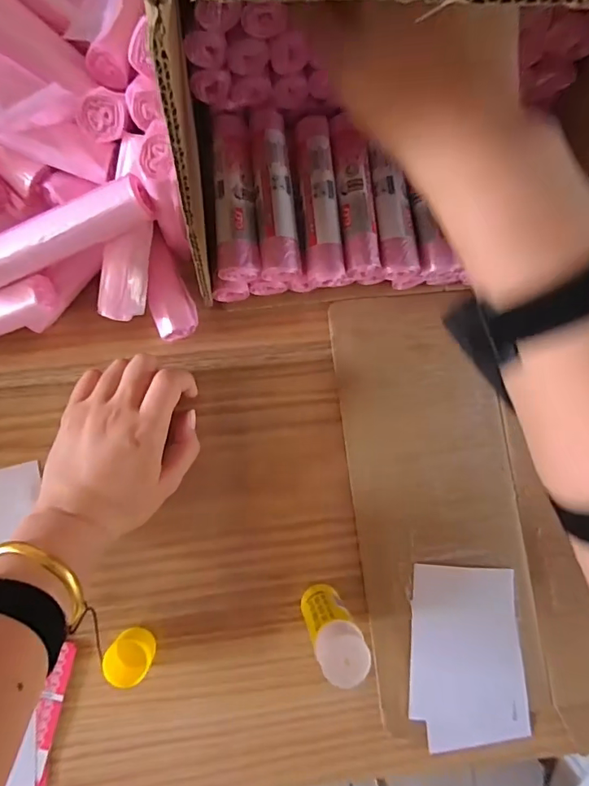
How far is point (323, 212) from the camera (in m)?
0.338
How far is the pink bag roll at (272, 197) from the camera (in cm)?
35.6
